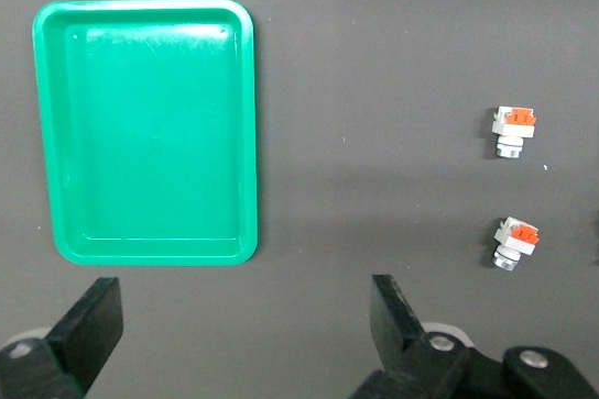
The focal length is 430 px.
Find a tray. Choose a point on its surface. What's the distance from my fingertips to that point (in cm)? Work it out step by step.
Where the fingertips would meet: pixel (247, 304), depth ~ 16.4 cm
Tray: pixel (144, 133), depth ~ 55.0 cm
Forward = object depth - fingertip depth = 55.0 - 16.4 = 38.6 cm
Right of the fingertips ~ -15.6 cm
Down from the fingertips ~ -7.5 cm
Distance = sqrt(forward**2 + right**2 + down**2) = sqrt(38.6**2 + (-15.6)**2 + (-7.5)**2) = 42.3 cm
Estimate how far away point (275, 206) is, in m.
0.563
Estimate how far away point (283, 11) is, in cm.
52.0
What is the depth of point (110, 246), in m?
0.565
